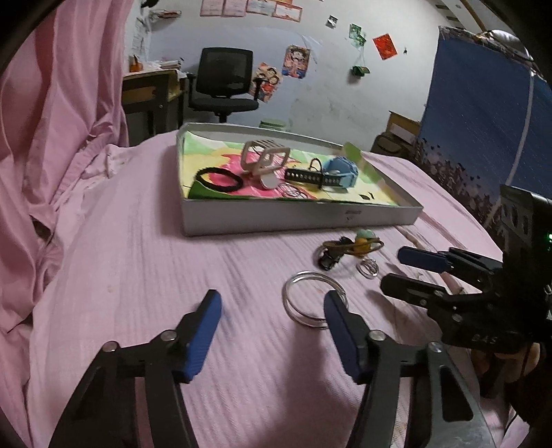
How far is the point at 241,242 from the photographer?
0.165 metres

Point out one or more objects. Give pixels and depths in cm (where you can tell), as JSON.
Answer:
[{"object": "black office chair", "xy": [224, 82], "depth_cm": 143.9}, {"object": "shallow white box", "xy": [276, 216], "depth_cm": 17.6}, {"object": "blue panel", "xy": [483, 120]}, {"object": "blue watch", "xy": [340, 170], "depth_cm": 30.0}, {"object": "desk", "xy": [151, 92], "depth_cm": 64.3}, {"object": "small silver ring", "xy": [367, 267]}]

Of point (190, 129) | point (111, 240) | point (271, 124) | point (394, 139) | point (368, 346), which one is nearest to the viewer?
point (368, 346)

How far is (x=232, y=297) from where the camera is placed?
0.123 metres

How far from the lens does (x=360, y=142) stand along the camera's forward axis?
243.0cm

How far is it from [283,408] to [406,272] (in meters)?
0.179

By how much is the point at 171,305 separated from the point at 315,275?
10.2cm

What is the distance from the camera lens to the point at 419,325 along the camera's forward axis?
5.05 inches

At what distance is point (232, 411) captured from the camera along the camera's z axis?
6.6 cm

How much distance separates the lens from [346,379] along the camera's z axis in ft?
0.283

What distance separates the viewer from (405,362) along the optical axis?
2.16 inches

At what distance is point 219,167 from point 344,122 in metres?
2.408

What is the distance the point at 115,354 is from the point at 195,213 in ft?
0.359

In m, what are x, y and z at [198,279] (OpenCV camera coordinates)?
(-0.050, 0.035, 0.128)

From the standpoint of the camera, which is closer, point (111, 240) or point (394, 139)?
point (111, 240)

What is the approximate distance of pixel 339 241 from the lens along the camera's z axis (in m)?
0.194

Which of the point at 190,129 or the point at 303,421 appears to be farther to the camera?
the point at 190,129

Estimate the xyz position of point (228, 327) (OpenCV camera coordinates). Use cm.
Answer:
(-2.6, 5.6, 10.5)
